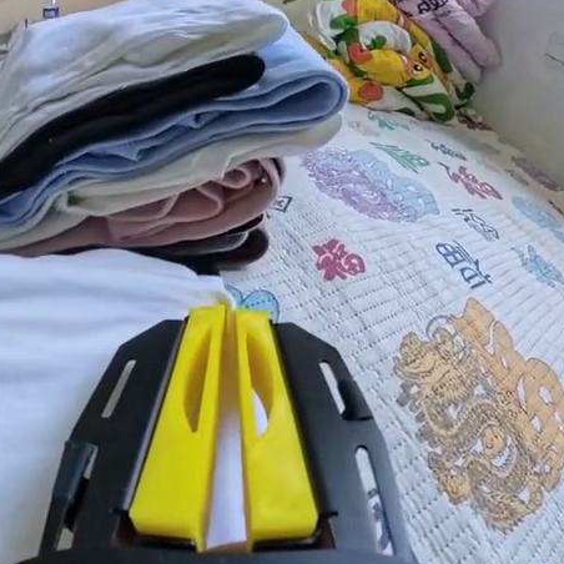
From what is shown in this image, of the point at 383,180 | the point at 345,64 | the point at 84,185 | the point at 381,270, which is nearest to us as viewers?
the point at 84,185

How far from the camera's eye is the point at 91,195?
10.41 inches

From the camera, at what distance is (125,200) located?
0.894 feet

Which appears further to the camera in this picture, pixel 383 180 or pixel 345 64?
pixel 345 64

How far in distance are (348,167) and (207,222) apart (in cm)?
41.1

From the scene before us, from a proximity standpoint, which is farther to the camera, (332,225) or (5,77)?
(332,225)

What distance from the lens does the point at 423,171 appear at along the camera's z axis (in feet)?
2.445

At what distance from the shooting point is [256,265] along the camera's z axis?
0.387 metres

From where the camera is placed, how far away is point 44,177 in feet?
0.804

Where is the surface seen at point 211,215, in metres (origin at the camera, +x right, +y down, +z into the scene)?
(-0.063, -0.061, 0.313)

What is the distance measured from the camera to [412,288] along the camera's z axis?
0.415m

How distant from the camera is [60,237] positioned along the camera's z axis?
0.289 meters

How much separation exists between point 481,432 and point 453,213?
0.440 m

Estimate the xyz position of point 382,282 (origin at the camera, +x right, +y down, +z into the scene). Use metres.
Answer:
(0.118, -0.001, 0.410)

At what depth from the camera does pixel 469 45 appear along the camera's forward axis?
1.081m

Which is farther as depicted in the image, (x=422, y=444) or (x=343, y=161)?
(x=343, y=161)

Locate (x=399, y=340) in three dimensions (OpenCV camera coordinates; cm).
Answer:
(12.1, 5.7, 34.9)

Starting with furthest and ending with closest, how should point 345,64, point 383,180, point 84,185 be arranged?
point 345,64, point 383,180, point 84,185

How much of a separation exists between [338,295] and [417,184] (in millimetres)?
418

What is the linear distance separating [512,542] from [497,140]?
148.2 cm

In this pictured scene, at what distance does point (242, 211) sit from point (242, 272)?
7.6 cm

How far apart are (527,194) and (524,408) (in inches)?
32.23

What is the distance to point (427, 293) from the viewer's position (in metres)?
0.415
